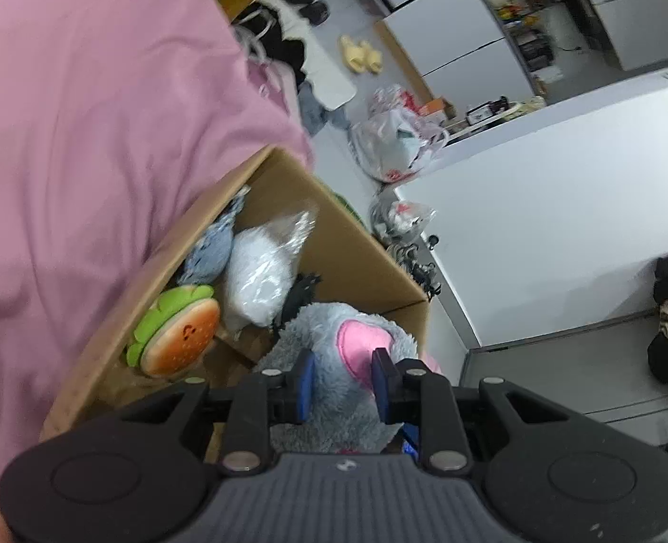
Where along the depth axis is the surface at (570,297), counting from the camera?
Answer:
1.22 m
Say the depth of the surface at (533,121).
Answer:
1.01 m
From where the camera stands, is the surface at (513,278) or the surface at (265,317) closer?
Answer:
the surface at (265,317)
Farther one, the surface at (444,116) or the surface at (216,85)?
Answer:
the surface at (444,116)
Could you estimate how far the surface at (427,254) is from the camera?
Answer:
1.33 m
